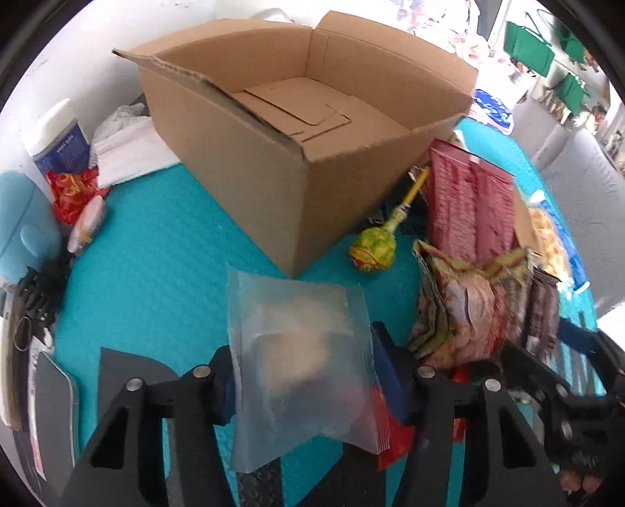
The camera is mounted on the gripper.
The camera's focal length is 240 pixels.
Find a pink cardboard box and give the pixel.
not found
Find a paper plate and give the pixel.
not visible
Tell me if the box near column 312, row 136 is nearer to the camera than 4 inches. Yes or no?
no
